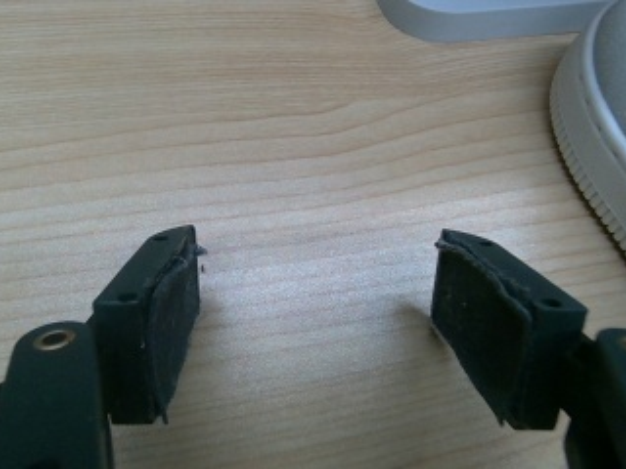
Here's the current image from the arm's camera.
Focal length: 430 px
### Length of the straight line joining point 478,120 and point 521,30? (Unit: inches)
2.2 in

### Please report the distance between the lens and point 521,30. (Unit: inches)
6.9 in

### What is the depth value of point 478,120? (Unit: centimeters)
15.1 cm

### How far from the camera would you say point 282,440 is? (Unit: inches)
3.7 in

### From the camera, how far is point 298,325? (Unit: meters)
0.107 m

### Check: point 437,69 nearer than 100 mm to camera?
nope

